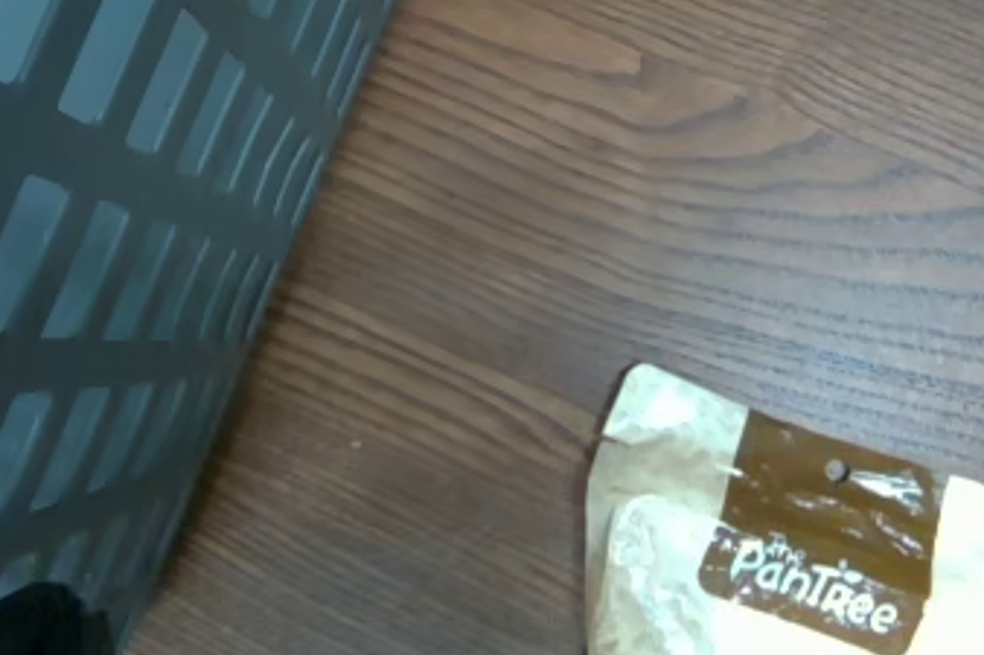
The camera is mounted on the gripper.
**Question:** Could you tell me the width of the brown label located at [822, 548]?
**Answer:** 6.9cm

